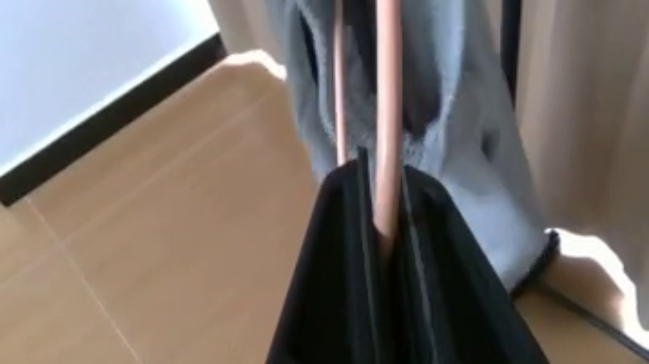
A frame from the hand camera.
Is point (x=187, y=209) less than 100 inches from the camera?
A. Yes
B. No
A.
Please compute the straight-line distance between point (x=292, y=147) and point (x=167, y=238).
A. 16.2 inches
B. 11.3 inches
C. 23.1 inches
A.
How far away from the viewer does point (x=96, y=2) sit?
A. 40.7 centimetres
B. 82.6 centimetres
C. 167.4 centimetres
C.
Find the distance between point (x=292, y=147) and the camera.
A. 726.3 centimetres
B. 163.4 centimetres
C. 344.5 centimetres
B.
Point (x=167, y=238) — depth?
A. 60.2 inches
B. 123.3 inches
A.
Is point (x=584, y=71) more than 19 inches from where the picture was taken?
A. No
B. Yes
B.
